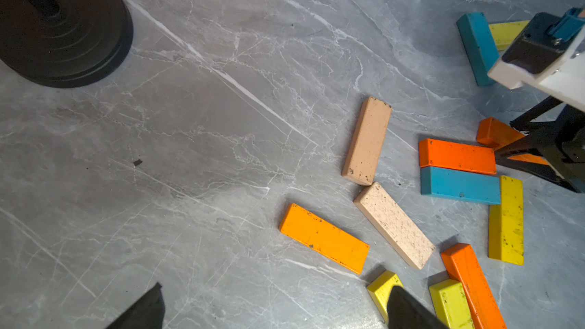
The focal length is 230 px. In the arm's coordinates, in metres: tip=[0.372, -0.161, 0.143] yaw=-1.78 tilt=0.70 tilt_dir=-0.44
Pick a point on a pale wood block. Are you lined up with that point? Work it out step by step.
Pale wood block: pixel (395, 226)
Where the gripper would land if lowered straight down: (253, 256)
Gap right in the picture ≈ 0.140 m
Gap up in the picture ≈ 0.025 m
Picture right, in the arm's axes = (cos(yaw), sin(yaw)) = (cos(-1.78), sin(-1.78)) = (-0.208, -0.978)
Picture up, in the arm's axes = (-sin(yaw), cos(yaw)) = (0.978, -0.208)
Move = gap right · picture right + gap up · picture up = 0.140 · (-0.208, -0.978) + 0.025 · (0.978, -0.208) = (-0.005, -0.142) m
Goal = tip + move = (0.372, -0.161) + (-0.005, -0.142) = (0.367, -0.303) m
Length of the move = √((-0.005)² + (-0.142)²) = 0.142 m
Lined up (within 0.02 m)? 0.142 ≥ 0.02, so no
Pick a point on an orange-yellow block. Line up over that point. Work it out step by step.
Orange-yellow block: pixel (313, 231)
Where the gripper would land if lowered straight down: (253, 256)
Gap right in the picture ≈ 0.054 m
Gap up in the picture ≈ 0.021 m
Picture right, in the arm's axes = (cos(yaw), sin(yaw)) = (cos(-1.78), sin(-1.78)) = (-0.208, -0.978)
Picture up, in the arm's axes = (-sin(yaw), cos(yaw)) = (0.978, -0.208)
Move = gap right · picture right + gap up · picture up = 0.054 · (-0.208, -0.978) + 0.021 · (0.978, -0.208) = (0.009, -0.057) m
Goal = tip + move = (0.372, -0.161) + (0.009, -0.057) = (0.381, -0.218) m
Length of the move = √(0.009² + (-0.057)²) = 0.058 m
Lined up before the move (within 0.02 m)? 0.058 ≥ 0.02, so no
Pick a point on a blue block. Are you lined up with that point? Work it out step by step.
Blue block: pixel (446, 183)
Where the gripper would land if lowered straight down: (253, 256)
Gap right in the picture ≈ 0.205 m
Gap up in the picture ≈ 0.066 m
Picture right, in the arm's axes = (cos(yaw), sin(yaw)) = (cos(-1.78), sin(-1.78)) = (-0.208, -0.978)
Picture up, in the arm's axes = (-sin(yaw), cos(yaw)) = (0.978, -0.208)
Move = gap right · picture right + gap up · picture up = 0.205 · (-0.208, -0.978) + 0.066 · (0.978, -0.208) = (0.022, -0.214) m
Goal = tip + move = (0.372, -0.161) + (0.022, -0.214) = (0.394, -0.375) m
Length of the move = √(0.022² + (-0.214)²) = 0.215 m
Lined up (within 0.02 m)? 0.215 ≥ 0.02, so no
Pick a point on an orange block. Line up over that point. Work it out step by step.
Orange block: pixel (459, 259)
Where the gripper would land if lowered straight down: (253, 256)
Gap right in the picture ≈ 0.211 m
Gap up in the picture ≈ -0.007 m
Picture right, in the arm's axes = (cos(yaw), sin(yaw)) = (cos(-1.78), sin(-1.78)) = (-0.208, -0.978)
Picture up, in the arm's axes = (-sin(yaw), cos(yaw)) = (0.978, -0.208)
Move = gap right · picture right + gap up · picture up = 0.211 · (-0.208, -0.978) + (-0.007) · (0.978, -0.208) = (-0.051, -0.205) m
Goal = tip + move = (0.372, -0.161) + (-0.051, -0.205) = (0.321, -0.366) m
Length of the move = √((-0.051)² + (-0.205)²) = 0.211 m
Lined up before the move (within 0.02 m)? 0.211 ≥ 0.02, so no
